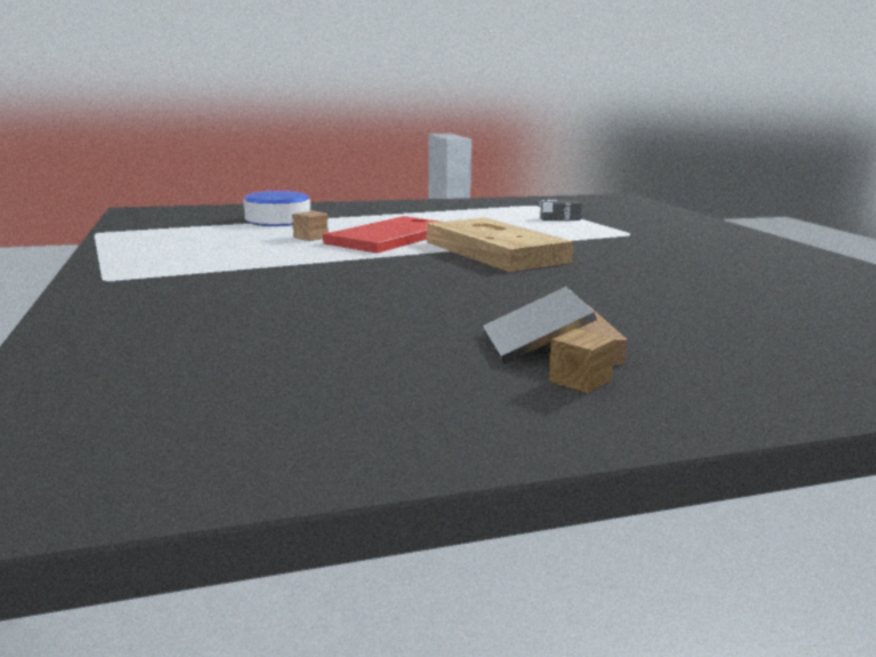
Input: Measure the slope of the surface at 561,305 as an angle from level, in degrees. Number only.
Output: 25
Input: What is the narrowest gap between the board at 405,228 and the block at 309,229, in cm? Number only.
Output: 1.8
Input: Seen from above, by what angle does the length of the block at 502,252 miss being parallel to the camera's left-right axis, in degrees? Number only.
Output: 58
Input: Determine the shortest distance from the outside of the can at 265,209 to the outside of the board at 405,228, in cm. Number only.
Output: 10.3
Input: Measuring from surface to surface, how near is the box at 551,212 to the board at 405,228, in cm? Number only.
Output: 15.5
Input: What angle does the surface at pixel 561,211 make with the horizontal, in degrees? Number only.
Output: 90
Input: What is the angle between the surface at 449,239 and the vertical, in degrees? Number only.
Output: 1
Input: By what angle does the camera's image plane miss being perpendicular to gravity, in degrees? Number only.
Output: 72
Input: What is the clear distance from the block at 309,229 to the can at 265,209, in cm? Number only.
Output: 6.2
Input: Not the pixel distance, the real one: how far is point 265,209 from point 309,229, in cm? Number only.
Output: 11.2
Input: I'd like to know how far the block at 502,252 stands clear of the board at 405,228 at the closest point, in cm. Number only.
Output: 0.9
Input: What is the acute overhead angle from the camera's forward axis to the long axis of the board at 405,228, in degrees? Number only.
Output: 34
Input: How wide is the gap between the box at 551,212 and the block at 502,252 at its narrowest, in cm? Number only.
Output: 14.3
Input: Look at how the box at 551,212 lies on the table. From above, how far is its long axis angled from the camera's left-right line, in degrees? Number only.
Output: 4
